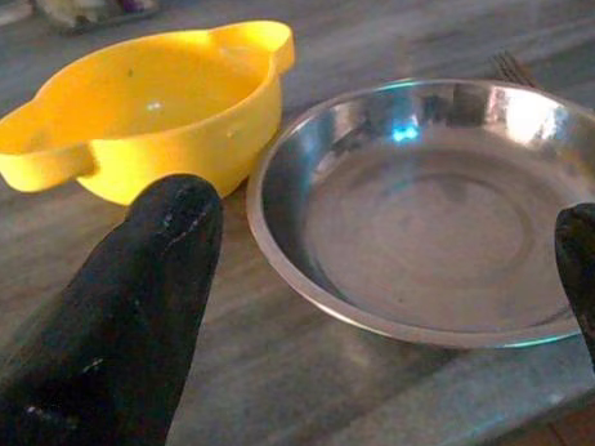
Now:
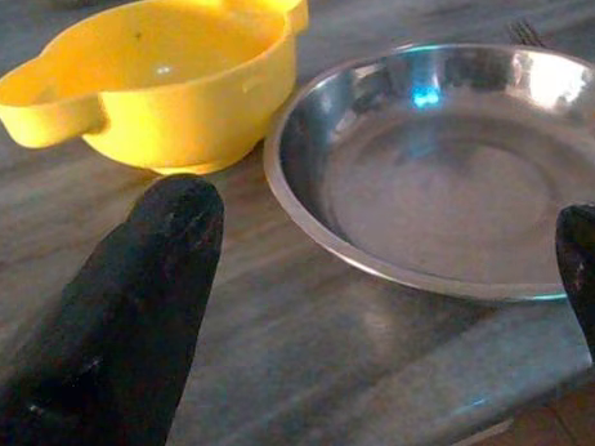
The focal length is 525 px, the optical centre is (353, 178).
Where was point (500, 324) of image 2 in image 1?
[470, 364]
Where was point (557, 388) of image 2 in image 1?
[522, 428]
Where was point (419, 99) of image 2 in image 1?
[398, 136]
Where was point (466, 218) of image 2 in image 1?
[443, 255]
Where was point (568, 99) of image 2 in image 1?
[543, 136]
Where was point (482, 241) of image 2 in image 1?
[457, 279]
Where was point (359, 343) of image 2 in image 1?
[335, 383]
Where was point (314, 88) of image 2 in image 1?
[297, 128]
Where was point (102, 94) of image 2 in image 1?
[92, 142]
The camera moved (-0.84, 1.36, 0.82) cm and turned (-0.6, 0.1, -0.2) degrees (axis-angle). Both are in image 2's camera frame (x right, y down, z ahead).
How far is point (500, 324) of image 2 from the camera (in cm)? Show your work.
Match in image 1: (470, 364)
Lens distortion: small
Without the rotation = (470, 364) rotated by (0.6, -0.1, 0.2) degrees = (468, 358)
Disparity in y = 358 - 324 = 34 px
Pixels from centre = 358 - 178 = 180 px
Depth = (focal length * move down - pixels from centre * move ahead) / disparity = (525 * 1.36 - 180 * 0.82) / 34 = (714 - 147.6) / 34 = 566.4 / 34 = 16.7 cm
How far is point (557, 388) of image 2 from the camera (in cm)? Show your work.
Match in image 1: (522, 428)
Lens distortion: small
Without the rotation = (522, 428) rotated by (0.6, -0.1, 0.2) degrees = (519, 422)
Disparity in x = 519 - 557 = -38 px
Pixels from centre = 519 - 353 = 166 px
Depth = (focal length * move right - pixels from centre * move ahead) / disparity = (525 * (-0.84) - 166 * 0.82) / (-38) = (-441 - 136.12) / (-38) = -577.12 / (-38) = 15.2 cm
